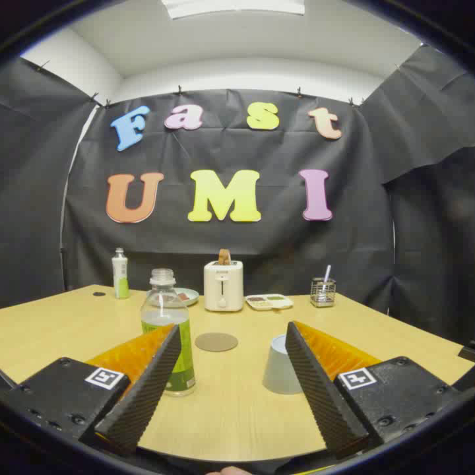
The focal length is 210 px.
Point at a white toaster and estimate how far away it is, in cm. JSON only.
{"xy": [223, 285], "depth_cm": 64.2}
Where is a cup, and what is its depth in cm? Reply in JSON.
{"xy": [281, 365], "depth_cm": 22.5}
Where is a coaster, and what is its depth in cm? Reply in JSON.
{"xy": [216, 342], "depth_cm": 40.6}
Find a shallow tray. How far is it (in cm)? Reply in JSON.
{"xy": [269, 301], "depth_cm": 70.0}
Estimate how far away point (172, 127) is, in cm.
96.8
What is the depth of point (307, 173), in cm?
97.0
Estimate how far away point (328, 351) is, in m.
0.10
